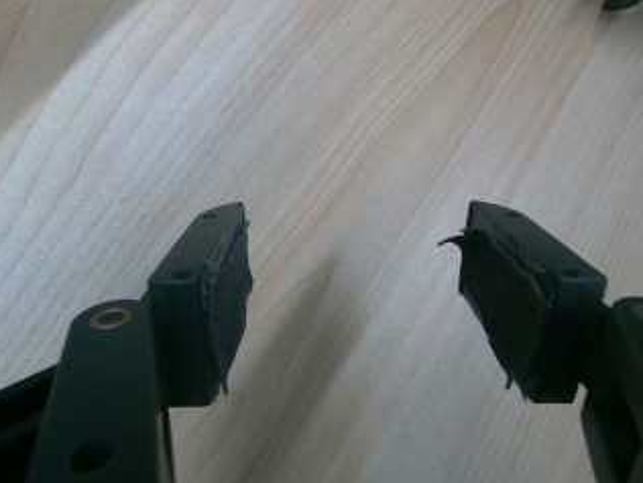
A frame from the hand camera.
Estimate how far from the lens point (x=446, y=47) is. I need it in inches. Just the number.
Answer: 6.8
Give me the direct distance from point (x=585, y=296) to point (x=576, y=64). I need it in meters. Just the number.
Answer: 0.152
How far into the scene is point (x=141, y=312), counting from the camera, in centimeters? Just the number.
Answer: 7.6
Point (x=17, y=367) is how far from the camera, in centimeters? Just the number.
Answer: 12.5
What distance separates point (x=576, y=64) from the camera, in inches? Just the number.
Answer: 7.2
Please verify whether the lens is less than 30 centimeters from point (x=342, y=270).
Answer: Yes
